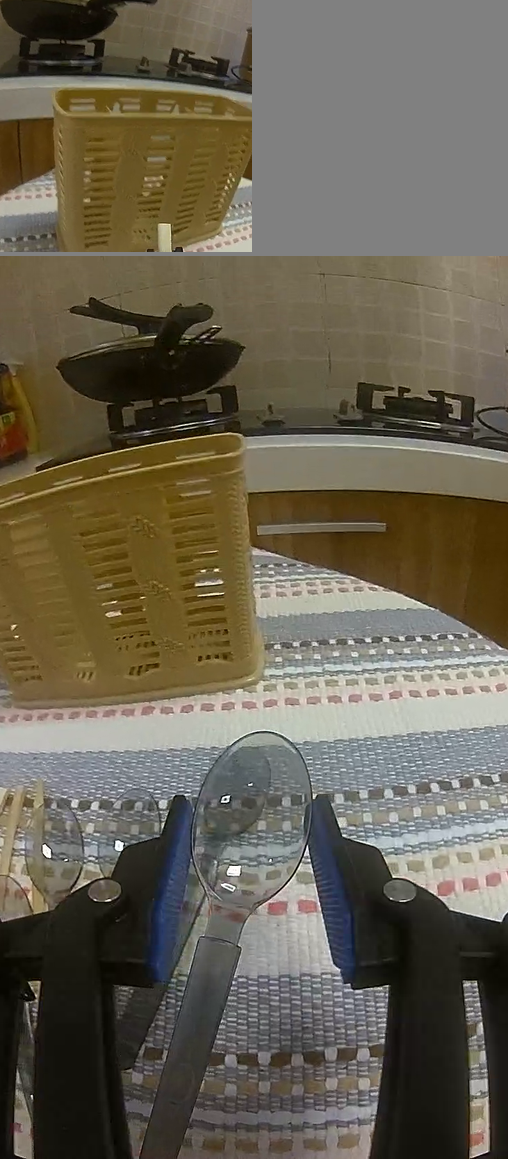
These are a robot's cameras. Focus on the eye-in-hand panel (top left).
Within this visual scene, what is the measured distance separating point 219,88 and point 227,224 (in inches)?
14.93

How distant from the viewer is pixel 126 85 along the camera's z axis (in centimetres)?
46.2

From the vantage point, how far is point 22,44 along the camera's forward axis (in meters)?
0.650

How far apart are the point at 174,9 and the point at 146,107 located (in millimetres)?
887

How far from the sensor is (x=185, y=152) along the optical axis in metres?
0.205

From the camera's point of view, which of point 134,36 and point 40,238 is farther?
point 134,36

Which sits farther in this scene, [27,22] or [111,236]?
[27,22]

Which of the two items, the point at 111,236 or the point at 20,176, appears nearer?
the point at 111,236

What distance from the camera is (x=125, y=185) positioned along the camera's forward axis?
7.89 inches

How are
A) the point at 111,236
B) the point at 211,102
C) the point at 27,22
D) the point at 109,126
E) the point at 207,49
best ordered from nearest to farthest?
the point at 109,126
the point at 111,236
the point at 211,102
the point at 27,22
the point at 207,49

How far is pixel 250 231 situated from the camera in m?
0.286

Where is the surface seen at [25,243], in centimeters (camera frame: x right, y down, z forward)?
(-10.4, 11.0, 23.7)

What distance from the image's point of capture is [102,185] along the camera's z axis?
0.638ft

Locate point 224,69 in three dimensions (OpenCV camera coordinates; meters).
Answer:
(0.306, -0.196, 0.823)

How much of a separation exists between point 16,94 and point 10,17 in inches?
11.99

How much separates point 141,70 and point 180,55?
265mm

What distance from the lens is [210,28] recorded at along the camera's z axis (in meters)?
1.074

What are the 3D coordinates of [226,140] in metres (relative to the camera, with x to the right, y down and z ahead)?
(0.085, 0.010, 0.218)

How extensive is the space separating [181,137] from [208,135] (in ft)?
0.083

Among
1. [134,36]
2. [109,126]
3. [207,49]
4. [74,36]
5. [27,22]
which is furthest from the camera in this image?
[207,49]

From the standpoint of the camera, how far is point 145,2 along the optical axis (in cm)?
41.2

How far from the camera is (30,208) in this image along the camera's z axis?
0.939ft

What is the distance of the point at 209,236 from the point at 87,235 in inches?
5.52
